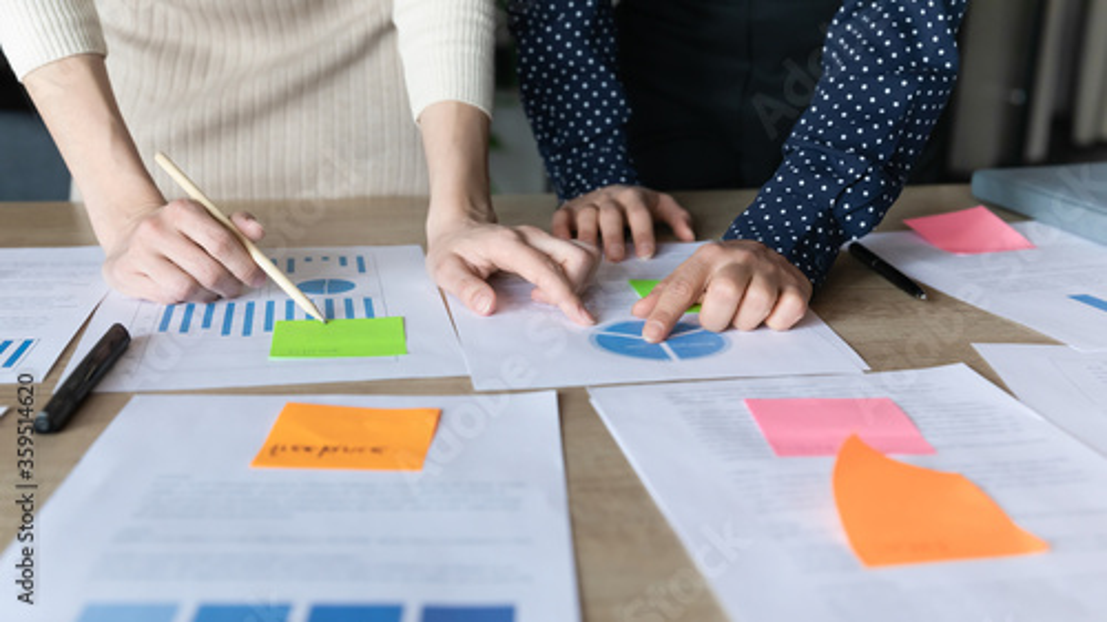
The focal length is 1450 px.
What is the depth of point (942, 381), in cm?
73.1
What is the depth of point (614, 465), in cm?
64.5
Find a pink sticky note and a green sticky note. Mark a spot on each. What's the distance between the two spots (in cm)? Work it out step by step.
Pink sticky note: pixel (835, 426), depth ≈ 67.9 cm
Green sticky note: pixel (339, 337), depth ≈ 77.1 cm
Difference across the image ≈ 25.0 cm
Depth difference = 77.1 − 67.9 = 9.2 cm
Distance = √(difference across the image² + depth difference²) = √(25.0² + 9.2²) = 26.6 cm
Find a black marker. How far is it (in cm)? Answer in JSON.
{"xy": [83, 379], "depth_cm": 69.4}
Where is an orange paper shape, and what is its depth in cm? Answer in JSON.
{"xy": [919, 512], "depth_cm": 61.3}
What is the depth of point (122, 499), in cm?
60.8
